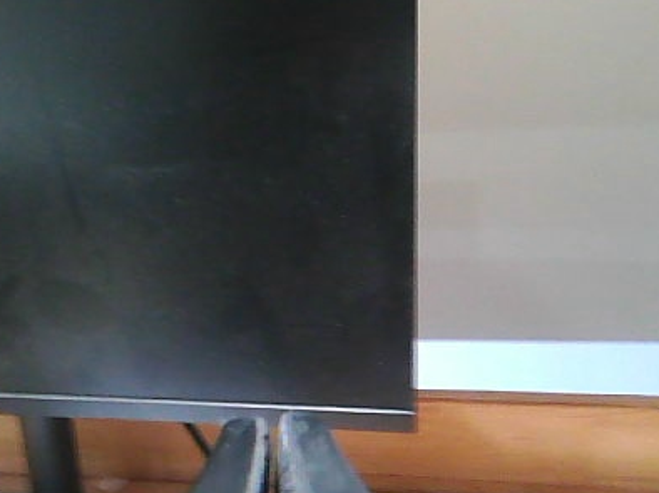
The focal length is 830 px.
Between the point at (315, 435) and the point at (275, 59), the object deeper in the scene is the point at (275, 59).
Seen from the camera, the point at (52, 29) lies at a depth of 16 inches.
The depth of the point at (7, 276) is 17 inches.
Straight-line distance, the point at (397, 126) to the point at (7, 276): 9 inches.
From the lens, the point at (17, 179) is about 17 inches away.
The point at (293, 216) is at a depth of 16 inches.
